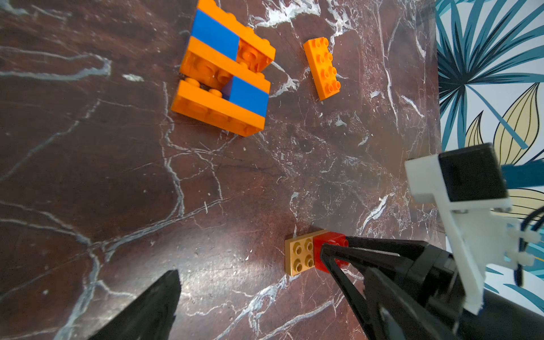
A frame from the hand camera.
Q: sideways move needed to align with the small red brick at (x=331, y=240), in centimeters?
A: Right: 6 cm
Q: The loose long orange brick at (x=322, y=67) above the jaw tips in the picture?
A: Yes
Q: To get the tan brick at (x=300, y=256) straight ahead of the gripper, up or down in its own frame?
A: Down
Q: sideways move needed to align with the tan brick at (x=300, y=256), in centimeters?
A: Right: 3 cm
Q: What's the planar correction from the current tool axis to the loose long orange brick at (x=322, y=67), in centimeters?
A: Right: 6 cm, up: 9 cm
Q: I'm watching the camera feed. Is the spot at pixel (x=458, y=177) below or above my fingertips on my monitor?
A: Above
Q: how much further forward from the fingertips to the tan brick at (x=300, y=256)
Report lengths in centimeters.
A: 8 cm
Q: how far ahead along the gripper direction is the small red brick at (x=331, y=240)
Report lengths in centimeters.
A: 9 cm
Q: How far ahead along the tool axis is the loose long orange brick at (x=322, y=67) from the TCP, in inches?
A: 8 in
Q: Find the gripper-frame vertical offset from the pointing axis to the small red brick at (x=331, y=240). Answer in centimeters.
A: Down: 7 cm
